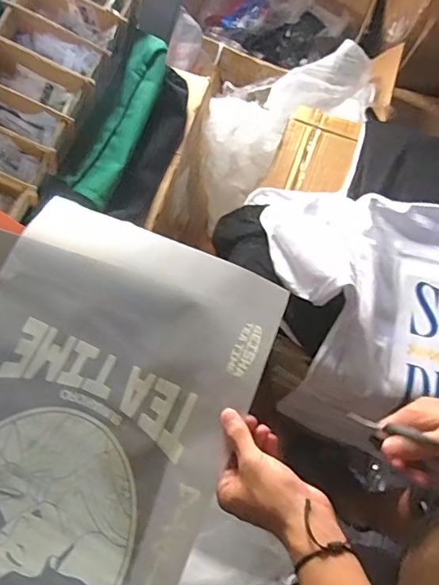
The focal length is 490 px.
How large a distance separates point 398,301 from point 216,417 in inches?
20.26

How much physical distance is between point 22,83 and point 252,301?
573mm

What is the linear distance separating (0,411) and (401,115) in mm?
1415

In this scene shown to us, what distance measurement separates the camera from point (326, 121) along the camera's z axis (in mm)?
1015

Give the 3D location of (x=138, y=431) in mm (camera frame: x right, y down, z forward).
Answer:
(-84, 143, 495)

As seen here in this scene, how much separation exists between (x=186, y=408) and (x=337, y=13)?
150.6cm

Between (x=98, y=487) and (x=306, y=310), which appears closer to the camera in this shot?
(x=98, y=487)

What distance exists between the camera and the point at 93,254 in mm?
547

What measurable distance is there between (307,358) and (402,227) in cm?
30.1

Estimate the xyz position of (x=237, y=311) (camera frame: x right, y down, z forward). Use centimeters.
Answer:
(1.9, 2.1, 54.1)

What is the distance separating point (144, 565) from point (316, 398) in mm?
511

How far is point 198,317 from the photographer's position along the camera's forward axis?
53.1 centimetres

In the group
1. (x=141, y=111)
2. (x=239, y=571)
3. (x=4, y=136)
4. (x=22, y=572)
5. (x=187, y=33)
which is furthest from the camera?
(x=187, y=33)

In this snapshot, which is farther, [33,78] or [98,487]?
[33,78]

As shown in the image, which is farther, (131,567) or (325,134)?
(325,134)

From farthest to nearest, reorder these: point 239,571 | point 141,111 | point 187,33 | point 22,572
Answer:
point 187,33 > point 239,571 > point 141,111 > point 22,572

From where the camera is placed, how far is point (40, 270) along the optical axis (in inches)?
21.03

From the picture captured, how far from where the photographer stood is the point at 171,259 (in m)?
0.555

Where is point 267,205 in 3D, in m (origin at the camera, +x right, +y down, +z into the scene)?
(0.089, -0.165, 0.937)

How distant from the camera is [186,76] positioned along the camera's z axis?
91.8 cm

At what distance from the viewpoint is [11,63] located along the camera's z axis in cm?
79.6

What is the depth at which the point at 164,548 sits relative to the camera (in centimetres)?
46.3

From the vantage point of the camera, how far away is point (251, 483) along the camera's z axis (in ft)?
1.449
